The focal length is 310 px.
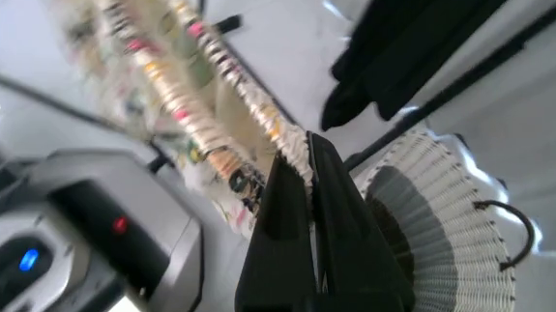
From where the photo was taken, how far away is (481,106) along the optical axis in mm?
1160

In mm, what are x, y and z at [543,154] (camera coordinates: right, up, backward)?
(970, 7, -1132)

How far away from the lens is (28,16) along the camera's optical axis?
1.030m

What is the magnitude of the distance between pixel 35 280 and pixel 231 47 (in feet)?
3.303

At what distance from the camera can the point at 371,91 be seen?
591 millimetres

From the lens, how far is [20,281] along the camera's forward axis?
0.418m

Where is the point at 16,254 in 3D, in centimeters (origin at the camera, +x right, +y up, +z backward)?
(-35.7, -13.5, -42.6)

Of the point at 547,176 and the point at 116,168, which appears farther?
the point at 547,176

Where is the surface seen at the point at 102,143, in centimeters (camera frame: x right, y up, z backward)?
(-53.1, 3.8, -94.8)

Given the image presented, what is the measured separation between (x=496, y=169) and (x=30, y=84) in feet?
5.703

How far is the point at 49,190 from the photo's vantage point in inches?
24.98

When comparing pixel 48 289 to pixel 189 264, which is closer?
pixel 48 289

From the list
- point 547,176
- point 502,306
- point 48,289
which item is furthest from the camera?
point 547,176

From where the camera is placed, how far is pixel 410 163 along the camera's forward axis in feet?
2.714

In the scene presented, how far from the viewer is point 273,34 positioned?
129.9cm

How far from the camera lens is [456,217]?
0.762m

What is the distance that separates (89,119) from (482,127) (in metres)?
1.443

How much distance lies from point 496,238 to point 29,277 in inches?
33.25

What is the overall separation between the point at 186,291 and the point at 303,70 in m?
0.934

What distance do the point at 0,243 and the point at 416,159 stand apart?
837mm

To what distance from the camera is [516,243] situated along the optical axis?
126.8 cm

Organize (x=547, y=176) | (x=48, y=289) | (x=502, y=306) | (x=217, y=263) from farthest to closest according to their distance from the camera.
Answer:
1. (x=547, y=176)
2. (x=217, y=263)
3. (x=502, y=306)
4. (x=48, y=289)

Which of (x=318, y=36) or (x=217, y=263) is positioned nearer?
(x=217, y=263)
